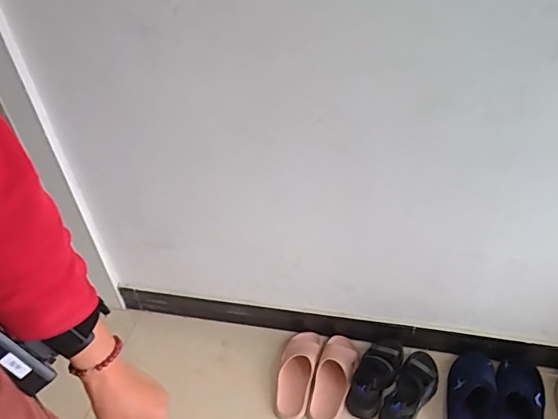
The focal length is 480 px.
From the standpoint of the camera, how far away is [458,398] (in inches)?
45.22

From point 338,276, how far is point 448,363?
1.412ft

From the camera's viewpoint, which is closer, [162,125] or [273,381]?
[162,125]

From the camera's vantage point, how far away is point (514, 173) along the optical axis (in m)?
0.855

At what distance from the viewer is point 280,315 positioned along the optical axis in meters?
1.359

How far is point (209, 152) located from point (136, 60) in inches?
9.20

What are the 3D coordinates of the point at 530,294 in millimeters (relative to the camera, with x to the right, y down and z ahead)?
(594, 201, 1081)

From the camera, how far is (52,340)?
43.9 cm

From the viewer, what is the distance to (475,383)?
44.68 inches

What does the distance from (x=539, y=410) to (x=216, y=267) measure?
0.888 metres

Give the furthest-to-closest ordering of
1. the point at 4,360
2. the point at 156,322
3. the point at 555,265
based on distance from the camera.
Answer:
the point at 156,322, the point at 555,265, the point at 4,360

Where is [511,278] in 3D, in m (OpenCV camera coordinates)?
(0.535, 0.159, 1.060)

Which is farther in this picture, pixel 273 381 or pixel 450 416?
pixel 273 381

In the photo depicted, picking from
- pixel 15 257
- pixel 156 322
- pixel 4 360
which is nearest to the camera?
pixel 15 257

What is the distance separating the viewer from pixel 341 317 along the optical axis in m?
1.312

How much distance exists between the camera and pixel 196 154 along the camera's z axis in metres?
1.084

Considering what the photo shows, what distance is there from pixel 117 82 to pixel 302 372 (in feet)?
2.745

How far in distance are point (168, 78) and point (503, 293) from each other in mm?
887

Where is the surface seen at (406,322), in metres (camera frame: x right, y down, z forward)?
(0.341, 0.303, 1.244)

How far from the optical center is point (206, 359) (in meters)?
1.325

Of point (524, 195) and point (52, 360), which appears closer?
point (52, 360)

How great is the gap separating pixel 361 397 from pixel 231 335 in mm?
418

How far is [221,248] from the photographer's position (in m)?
1.248
